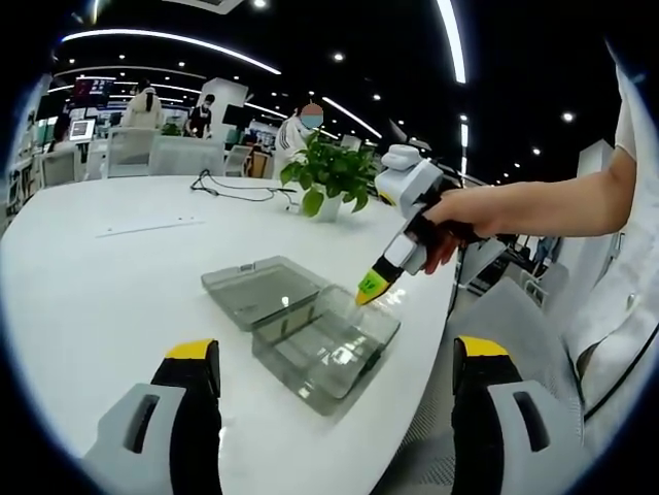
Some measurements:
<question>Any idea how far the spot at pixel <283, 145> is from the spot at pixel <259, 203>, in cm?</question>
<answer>94.1</answer>
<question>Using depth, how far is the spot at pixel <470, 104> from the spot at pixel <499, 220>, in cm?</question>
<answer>422.3</answer>
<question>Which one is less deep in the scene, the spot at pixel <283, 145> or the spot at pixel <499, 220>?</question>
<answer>spot at pixel <499, 220></answer>
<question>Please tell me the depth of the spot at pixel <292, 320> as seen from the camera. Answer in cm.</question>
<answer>25.9</answer>
